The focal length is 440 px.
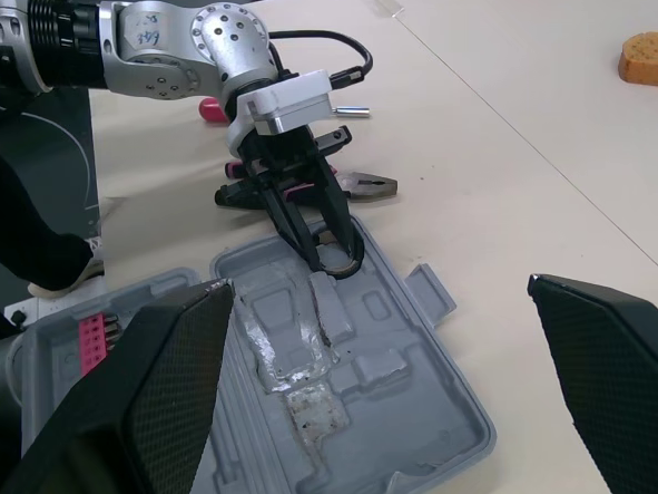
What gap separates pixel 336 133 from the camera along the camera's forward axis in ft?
1.15

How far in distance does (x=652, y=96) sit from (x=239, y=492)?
526mm

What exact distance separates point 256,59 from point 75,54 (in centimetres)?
12.5

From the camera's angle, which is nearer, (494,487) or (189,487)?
(189,487)

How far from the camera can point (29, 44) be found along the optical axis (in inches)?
11.60

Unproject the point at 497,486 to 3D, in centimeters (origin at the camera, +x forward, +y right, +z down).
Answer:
(23.2, 9.1, 13.0)

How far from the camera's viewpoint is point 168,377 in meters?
0.07

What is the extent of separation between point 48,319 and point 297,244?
17.8 cm

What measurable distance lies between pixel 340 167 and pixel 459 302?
17.0 centimetres

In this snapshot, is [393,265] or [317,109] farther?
[393,265]

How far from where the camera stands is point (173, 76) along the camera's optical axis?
0.33 metres

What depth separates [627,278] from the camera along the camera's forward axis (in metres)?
0.31

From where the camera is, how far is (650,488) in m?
0.06

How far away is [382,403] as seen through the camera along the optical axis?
26.0cm

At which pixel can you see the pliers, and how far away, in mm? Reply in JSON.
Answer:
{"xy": [360, 184], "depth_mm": 373}

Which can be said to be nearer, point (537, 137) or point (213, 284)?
point (213, 284)

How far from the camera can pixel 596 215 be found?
350 millimetres

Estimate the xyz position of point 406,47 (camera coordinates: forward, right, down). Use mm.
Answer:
(535, 97, -245)
